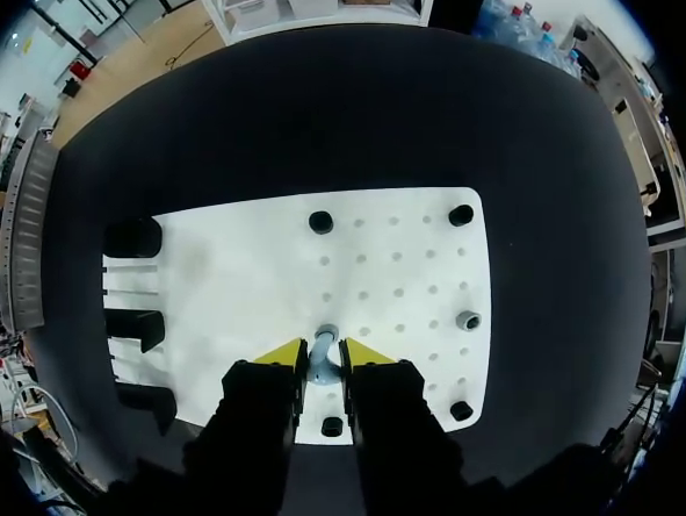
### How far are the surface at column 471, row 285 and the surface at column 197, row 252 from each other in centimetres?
16.8 centimetres

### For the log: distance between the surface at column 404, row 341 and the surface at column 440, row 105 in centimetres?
16.3 centimetres

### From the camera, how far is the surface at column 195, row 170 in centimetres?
14.7 centimetres

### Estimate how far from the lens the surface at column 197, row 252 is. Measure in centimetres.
13.6 centimetres

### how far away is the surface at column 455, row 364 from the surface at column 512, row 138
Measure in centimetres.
16.9 centimetres

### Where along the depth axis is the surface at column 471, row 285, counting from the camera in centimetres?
12.9 centimetres

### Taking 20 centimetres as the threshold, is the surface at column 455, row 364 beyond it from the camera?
no

